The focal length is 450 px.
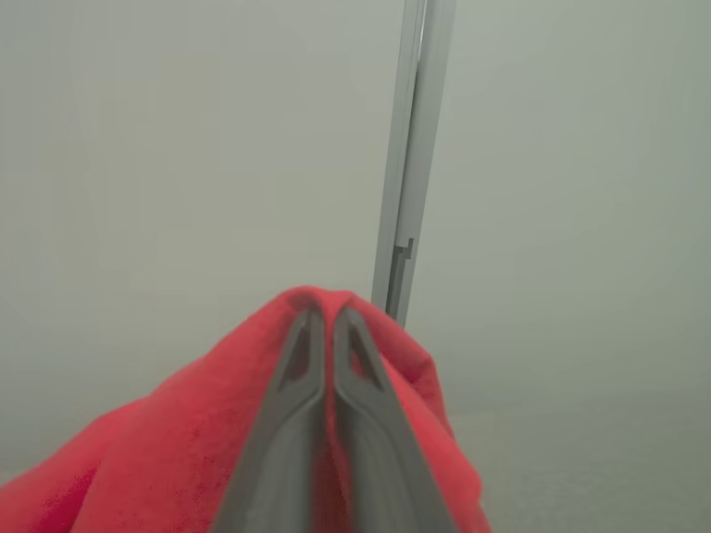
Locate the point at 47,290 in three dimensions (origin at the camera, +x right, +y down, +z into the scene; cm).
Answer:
(-38.8, 2.9, 55.3)

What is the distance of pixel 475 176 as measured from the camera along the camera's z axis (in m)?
0.724

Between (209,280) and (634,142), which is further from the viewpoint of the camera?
(634,142)

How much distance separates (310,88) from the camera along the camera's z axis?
593 millimetres

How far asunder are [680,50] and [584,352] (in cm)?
55.8

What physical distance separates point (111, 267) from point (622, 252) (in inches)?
34.11

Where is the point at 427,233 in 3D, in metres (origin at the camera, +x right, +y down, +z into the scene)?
(0.113, -0.052, 0.730)

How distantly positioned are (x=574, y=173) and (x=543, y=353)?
0.345m

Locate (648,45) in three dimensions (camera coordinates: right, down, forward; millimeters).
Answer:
(466, -352, 744)

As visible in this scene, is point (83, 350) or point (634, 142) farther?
point (634, 142)

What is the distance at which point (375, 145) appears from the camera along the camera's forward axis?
0.648 m

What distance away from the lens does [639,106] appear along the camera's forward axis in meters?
0.776

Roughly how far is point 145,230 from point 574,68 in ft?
2.199

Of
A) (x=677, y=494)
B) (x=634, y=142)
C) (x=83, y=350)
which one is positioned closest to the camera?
(x=677, y=494)

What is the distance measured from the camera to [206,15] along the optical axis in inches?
20.74

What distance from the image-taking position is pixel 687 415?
56.8cm

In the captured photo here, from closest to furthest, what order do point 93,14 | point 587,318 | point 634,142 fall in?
point 93,14 → point 634,142 → point 587,318

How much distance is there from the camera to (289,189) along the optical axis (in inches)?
24.55

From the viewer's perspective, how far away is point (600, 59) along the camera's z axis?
28.54 inches

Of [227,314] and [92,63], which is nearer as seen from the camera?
[92,63]

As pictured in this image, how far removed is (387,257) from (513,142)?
265 mm

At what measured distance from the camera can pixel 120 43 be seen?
1.658 feet

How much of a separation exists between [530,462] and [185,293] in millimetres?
467
